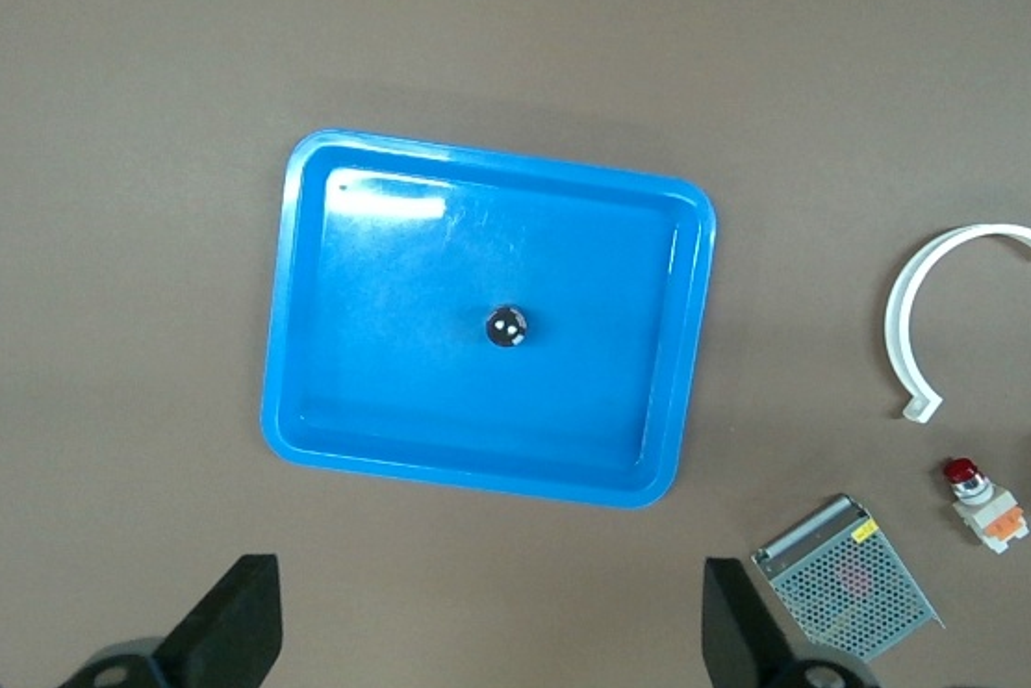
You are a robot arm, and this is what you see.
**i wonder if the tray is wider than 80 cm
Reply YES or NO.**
NO.

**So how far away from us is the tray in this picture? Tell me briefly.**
It's roughly 59.4 cm from the lens.

